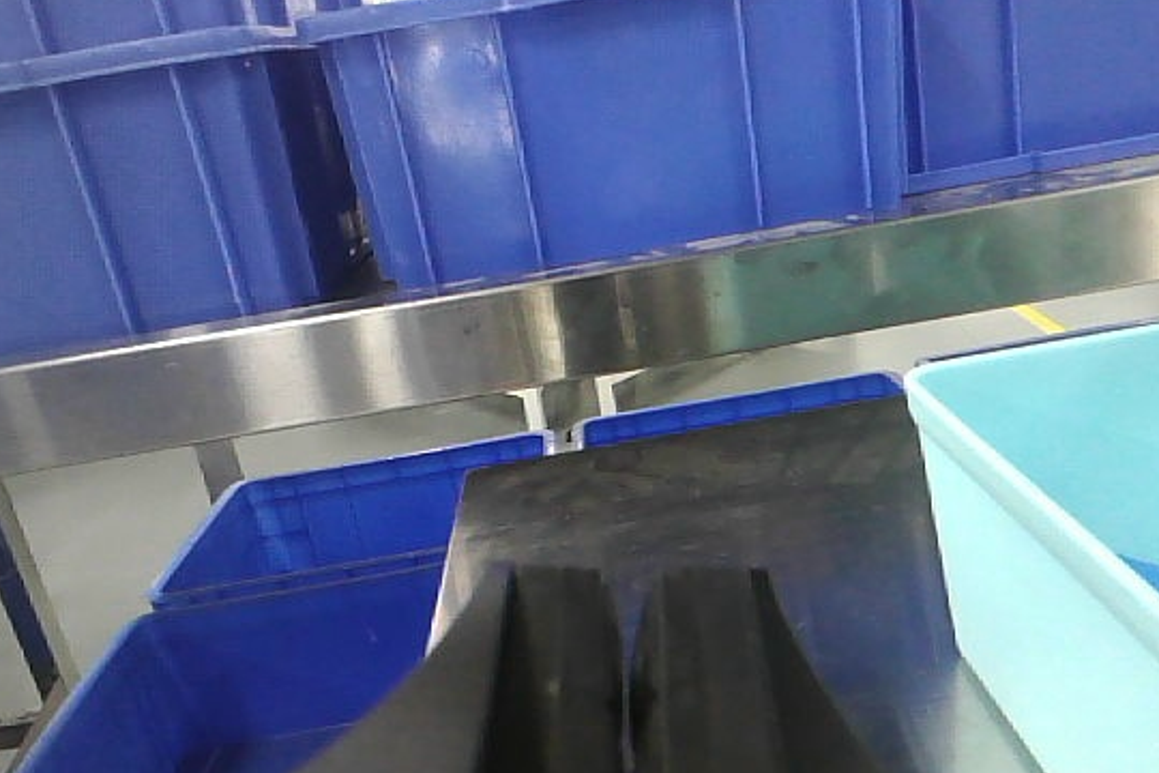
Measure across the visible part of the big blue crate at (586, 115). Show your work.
Actual span ≈ 32.3 cm
Endpoints: (351, 156), (901, 62)
Span in pixels = √((901 − 351)² + (156 − 62)²) = 558 px
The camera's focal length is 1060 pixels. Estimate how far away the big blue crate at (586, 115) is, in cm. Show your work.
Depth = focal length × actual span / span in pixels = 1060 × 32.3 / 558 = 61.4 cm
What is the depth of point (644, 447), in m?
0.60
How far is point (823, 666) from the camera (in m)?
0.38
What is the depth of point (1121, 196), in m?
0.56
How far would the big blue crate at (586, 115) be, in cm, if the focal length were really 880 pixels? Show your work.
Depth = focal length × actual span / span in pixels = 880 × 32.3 / 558 = 50.9 cm
